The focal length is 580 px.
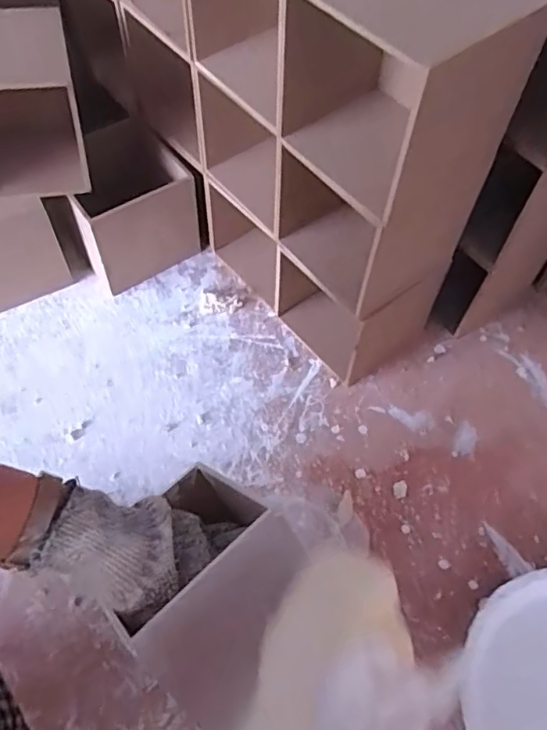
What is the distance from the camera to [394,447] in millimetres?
535

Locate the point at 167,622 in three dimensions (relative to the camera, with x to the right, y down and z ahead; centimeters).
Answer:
(-5.8, 14.1, 31.7)

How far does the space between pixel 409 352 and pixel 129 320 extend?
28.8cm

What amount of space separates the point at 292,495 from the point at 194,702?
0.216m

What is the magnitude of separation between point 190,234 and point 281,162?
0.201m

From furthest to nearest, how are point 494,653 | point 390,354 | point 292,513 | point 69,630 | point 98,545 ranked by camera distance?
1. point 390,354
2. point 292,513
3. point 69,630
4. point 494,653
5. point 98,545

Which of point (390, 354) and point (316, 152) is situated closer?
point (316, 152)

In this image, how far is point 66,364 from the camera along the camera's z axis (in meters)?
0.570

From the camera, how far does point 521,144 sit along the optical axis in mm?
400

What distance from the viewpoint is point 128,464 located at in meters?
0.521

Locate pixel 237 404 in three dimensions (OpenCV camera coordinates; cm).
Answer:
(-3.5, 3.8, 55.4)

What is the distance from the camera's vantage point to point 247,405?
0.555 meters

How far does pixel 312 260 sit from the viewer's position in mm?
517

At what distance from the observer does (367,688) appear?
259mm

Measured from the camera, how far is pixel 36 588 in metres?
0.458

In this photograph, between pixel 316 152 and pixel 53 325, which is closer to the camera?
pixel 316 152

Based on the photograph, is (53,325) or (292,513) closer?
(292,513)

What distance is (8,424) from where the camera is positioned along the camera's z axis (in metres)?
0.538

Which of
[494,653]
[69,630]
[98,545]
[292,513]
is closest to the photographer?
[98,545]

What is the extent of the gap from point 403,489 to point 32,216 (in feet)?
1.360

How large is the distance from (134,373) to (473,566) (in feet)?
1.155

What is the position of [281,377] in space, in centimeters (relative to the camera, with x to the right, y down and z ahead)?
(0.8, 1.3, 57.1)

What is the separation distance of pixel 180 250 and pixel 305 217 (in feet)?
0.595
